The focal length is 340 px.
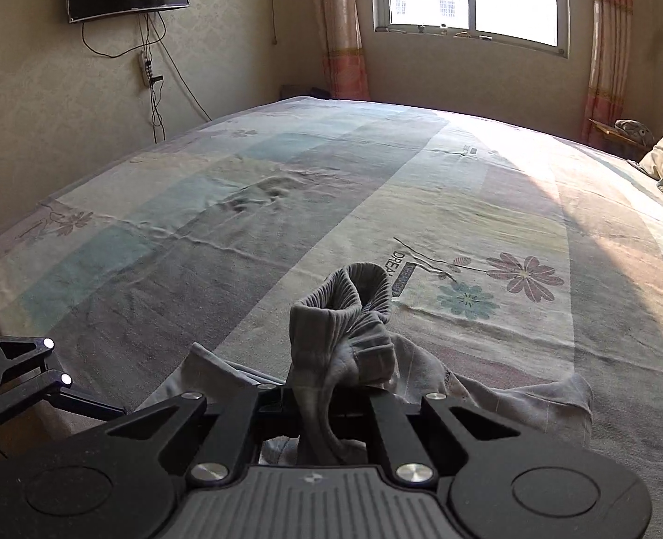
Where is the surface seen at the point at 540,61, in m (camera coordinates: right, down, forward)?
(1.427, -1.424, 1.724)

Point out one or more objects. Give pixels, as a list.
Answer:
- waistband (348,307)
- window (470,4)

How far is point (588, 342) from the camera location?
0.310 meters

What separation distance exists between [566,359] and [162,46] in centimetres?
209.4

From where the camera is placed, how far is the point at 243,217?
0.545m

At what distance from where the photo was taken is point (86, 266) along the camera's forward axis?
46.4 centimetres

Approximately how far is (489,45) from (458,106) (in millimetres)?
539

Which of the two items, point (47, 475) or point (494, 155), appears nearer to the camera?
point (47, 475)

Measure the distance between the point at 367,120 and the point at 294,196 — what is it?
0.692 metres

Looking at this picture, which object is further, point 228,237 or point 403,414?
point 228,237

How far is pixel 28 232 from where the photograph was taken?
0.604m

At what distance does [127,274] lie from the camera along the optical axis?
0.438m

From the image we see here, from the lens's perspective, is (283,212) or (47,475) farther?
(283,212)

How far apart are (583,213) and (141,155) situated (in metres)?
1.225

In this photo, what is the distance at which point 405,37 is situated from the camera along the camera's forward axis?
2087mm

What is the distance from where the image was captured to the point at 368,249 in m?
0.460

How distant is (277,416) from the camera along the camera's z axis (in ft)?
0.300

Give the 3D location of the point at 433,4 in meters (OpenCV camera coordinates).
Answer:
(0.784, -1.979, 1.946)
